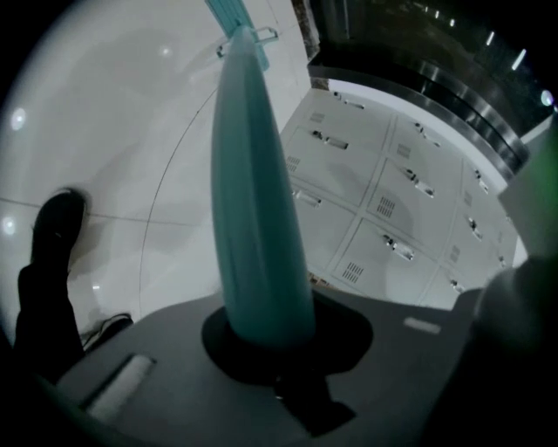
The point at (388, 296) appears at a camera distance of 0.382 meters.
The distance from the camera to the point at (385, 135) is 0.421 meters.
The camera depth at the point at (354, 238) is 0.446 meters.
The camera sees the point at (370, 274) at a depth of 0.414 meters.
